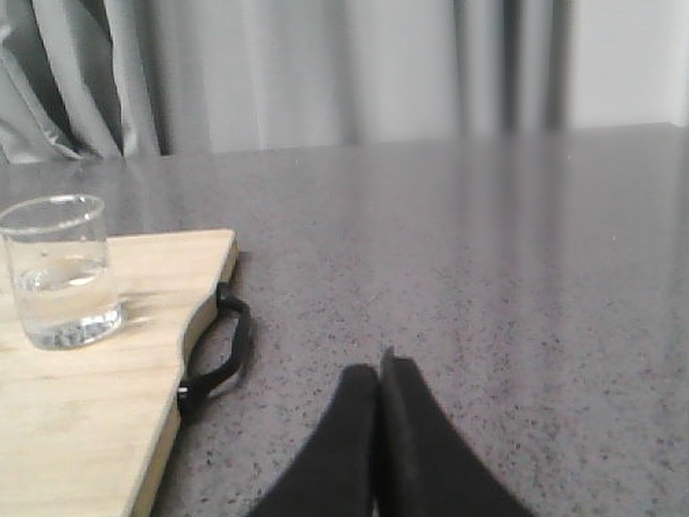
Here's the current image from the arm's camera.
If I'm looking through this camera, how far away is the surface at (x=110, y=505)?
roughly 224 millimetres
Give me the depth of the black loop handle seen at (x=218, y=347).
roughly 352 millimetres
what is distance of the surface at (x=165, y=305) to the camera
roughly 360 millimetres
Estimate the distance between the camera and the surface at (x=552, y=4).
roughly 717 millimetres
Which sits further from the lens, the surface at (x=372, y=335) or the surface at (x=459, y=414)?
the surface at (x=372, y=335)
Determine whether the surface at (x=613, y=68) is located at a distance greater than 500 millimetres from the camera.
yes
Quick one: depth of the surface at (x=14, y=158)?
roughly 778 millimetres
